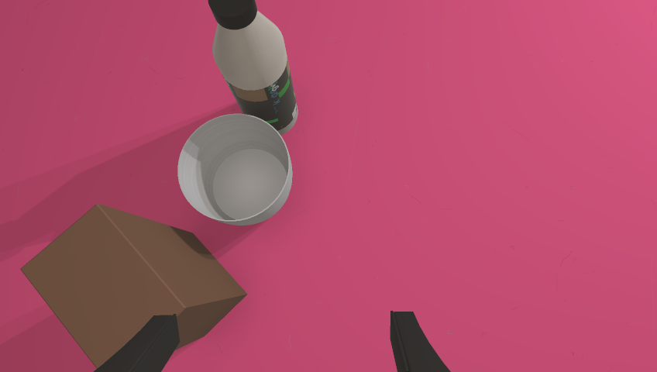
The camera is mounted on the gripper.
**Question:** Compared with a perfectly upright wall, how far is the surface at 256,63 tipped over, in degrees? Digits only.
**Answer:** 24

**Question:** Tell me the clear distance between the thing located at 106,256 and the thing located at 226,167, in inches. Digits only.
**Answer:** 1

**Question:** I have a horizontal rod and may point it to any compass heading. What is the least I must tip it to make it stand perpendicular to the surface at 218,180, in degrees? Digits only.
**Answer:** 90

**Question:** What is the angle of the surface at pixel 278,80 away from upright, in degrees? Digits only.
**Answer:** 0

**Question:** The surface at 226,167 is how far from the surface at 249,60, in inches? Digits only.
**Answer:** 6

